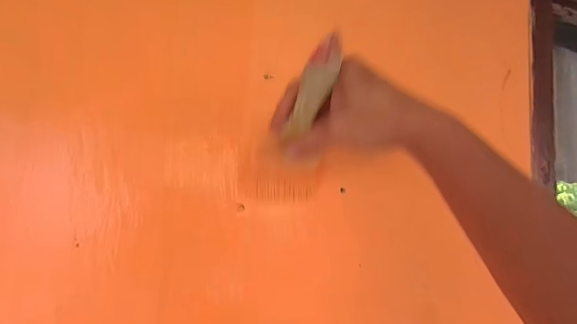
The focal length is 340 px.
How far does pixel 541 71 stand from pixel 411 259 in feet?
1.122

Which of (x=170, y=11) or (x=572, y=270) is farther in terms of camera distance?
(x=170, y=11)

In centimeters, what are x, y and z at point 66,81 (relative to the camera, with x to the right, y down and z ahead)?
(-20.6, -7.5, 31.5)

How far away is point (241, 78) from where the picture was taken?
0.361 metres

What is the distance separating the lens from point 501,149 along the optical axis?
18.59 inches

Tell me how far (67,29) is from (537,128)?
0.589m

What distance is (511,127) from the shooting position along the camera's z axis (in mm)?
463

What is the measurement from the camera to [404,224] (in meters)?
0.402

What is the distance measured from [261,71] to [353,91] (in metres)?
0.148

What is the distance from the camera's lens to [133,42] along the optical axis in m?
0.337

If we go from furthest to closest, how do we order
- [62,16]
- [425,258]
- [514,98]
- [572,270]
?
[514,98] > [425,258] > [62,16] > [572,270]

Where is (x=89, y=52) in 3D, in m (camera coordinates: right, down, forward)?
(-0.190, -0.105, 0.323)

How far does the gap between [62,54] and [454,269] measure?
0.467 metres

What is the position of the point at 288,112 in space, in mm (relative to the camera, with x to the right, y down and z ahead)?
(0, -42, 285)

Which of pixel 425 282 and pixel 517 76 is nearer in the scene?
pixel 425 282

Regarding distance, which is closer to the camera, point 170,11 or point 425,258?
point 170,11

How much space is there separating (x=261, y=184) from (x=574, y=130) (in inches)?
25.82

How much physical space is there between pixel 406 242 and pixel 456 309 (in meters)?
0.097

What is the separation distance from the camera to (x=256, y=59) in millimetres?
368

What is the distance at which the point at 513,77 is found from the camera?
0.475m

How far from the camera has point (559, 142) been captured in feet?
2.186

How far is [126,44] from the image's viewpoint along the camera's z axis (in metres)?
0.335

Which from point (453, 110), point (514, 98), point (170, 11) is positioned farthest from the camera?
point (453, 110)
